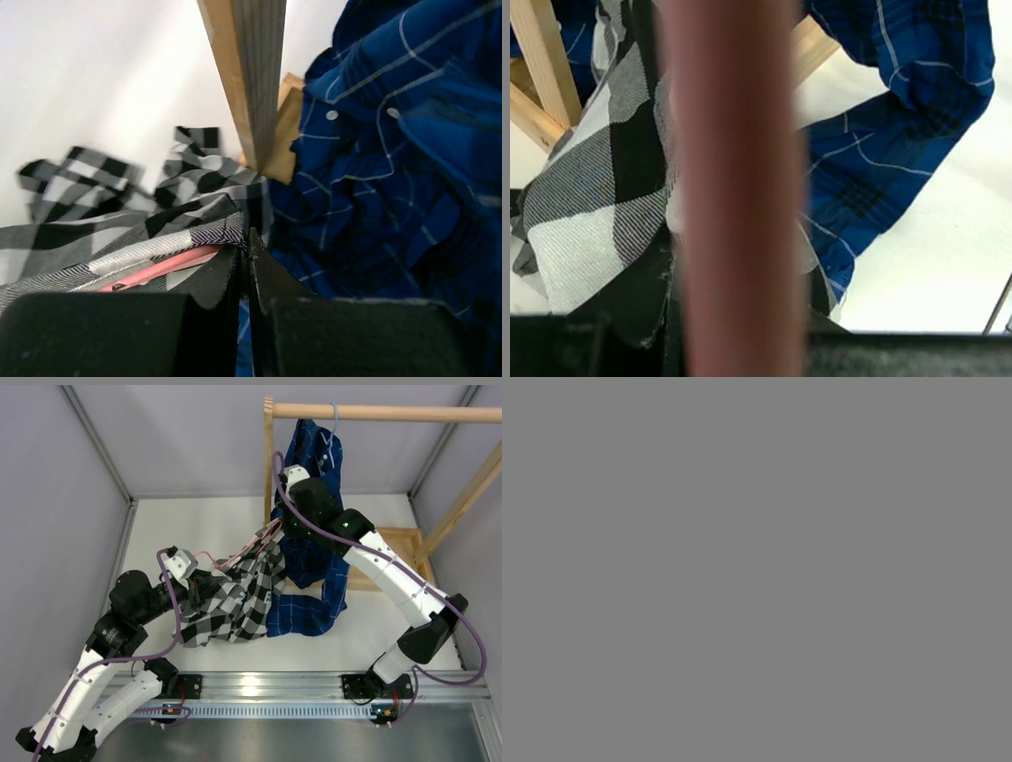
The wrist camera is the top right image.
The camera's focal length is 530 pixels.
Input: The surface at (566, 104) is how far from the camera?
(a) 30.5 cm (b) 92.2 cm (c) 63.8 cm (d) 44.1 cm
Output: d
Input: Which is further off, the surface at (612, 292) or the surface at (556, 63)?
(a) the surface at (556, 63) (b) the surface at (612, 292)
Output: a
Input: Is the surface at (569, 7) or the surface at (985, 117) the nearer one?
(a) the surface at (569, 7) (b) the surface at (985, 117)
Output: a
